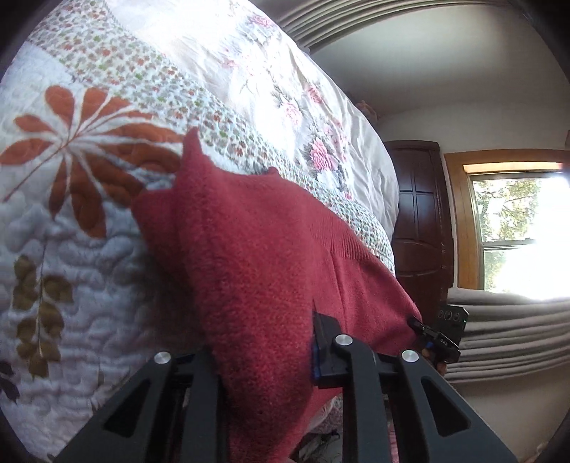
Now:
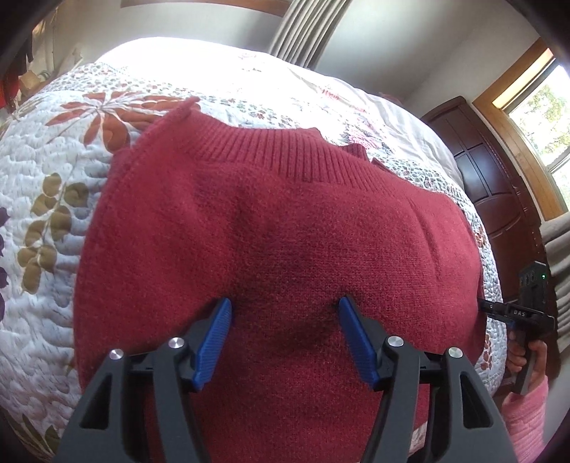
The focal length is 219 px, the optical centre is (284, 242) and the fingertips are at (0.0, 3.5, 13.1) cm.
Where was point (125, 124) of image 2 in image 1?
[97, 186]
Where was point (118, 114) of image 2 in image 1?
[89, 163]
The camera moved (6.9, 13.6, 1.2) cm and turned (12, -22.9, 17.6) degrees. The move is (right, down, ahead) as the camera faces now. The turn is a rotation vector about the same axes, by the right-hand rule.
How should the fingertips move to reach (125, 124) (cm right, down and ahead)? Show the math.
Same point in image 1: (97, 186)
Lens distortion: too large to triangulate
Depth ≈ 14.3 cm
Right of the camera ≈ -15.0 cm
Down from the camera ≈ -11.1 cm
Offset = (right, down, depth) − fingertips = (-15.0, -11.1, 14.3) − (0.0, 3.5, 13.1) = (-15.0, -14.6, 1.2) cm
Between the fingers? no
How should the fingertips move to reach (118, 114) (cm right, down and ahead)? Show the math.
Same point in image 1: (89, 163)
Lens distortion: too large to triangulate
Depth ≈ 14.1 cm
Right of the camera ≈ -16.4 cm
Down from the camera ≈ -12.7 cm
Offset = (right, down, depth) − fingertips = (-16.4, -12.7, 14.1) − (0.0, 3.5, 13.1) = (-16.4, -16.2, 1.0) cm
Between the fingers? no
